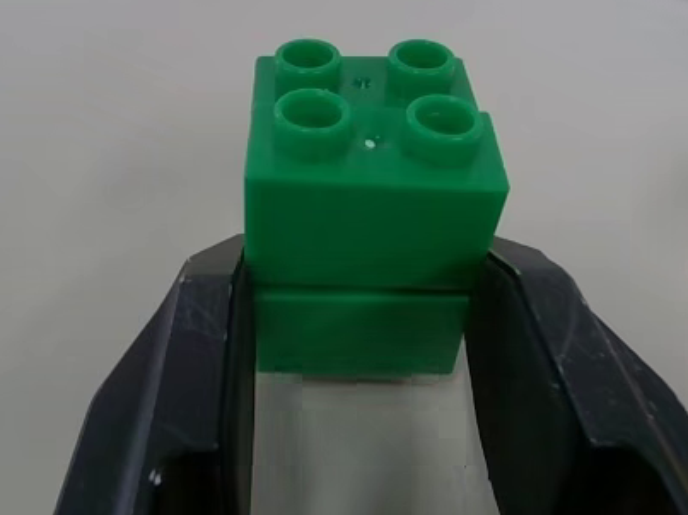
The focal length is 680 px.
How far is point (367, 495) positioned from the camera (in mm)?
98

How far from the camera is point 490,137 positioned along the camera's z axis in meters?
0.088

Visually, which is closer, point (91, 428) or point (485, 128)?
point (91, 428)

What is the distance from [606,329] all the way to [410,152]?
0.030 m

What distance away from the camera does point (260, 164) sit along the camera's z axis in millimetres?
81

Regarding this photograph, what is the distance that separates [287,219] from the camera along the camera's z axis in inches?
3.27

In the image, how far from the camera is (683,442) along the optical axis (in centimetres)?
6.6

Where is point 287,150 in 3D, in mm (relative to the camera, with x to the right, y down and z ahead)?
(-7, -13, 82)

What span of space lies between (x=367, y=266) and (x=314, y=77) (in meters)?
0.027

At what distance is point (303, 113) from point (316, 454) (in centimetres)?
4.9

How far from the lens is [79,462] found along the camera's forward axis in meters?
0.062

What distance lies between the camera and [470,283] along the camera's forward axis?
0.092 metres

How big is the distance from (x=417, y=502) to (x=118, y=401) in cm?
4.9

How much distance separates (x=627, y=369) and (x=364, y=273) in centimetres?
3.4

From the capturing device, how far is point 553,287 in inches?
3.18

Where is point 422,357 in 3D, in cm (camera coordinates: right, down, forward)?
(1.2, 1.5, 10.3)

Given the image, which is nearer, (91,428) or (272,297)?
(91,428)

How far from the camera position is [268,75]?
98 mm

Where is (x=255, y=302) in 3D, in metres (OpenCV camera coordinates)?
(-0.012, 0.006, 0.093)
